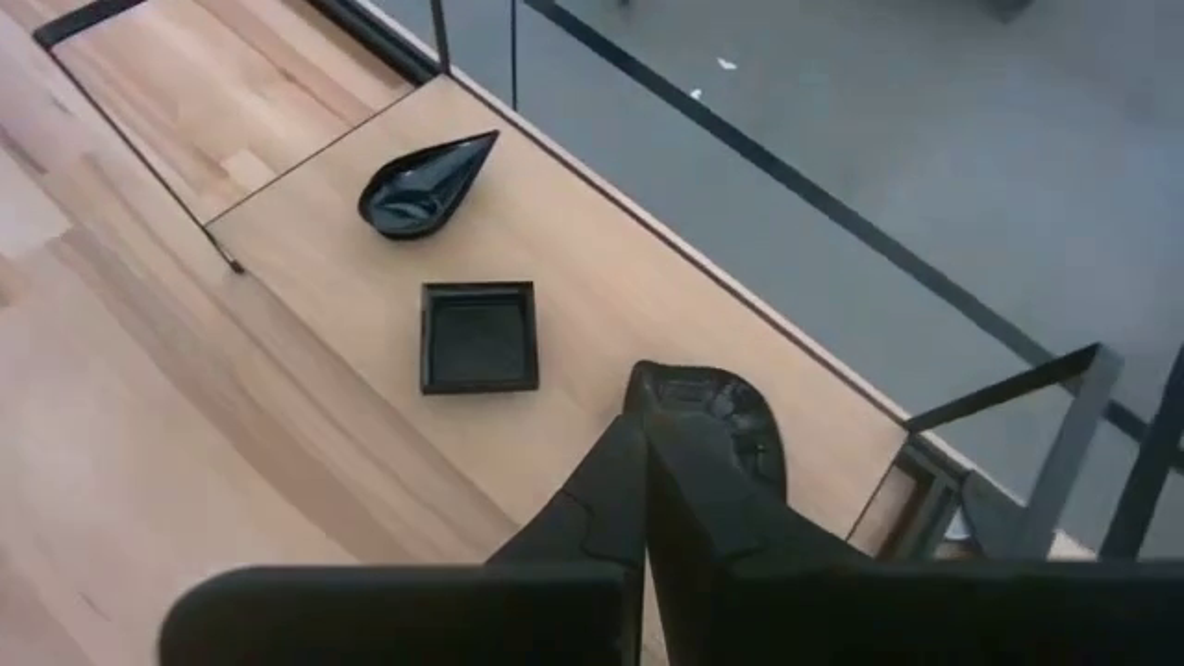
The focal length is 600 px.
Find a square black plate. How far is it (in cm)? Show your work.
Location: (478, 345)
Endpoints: (423, 339), (536, 336)
Apparent size = √((536 − 423)² + (339 − 336)²) = 113 px
Actual size ≈ 6.2 cm
Distance = focal length × actual size ÷ apparent size = 600 × 6.2 ÷ 113 = 32.9 cm
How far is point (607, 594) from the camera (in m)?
0.035
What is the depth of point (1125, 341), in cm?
153.5
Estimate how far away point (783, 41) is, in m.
1.855
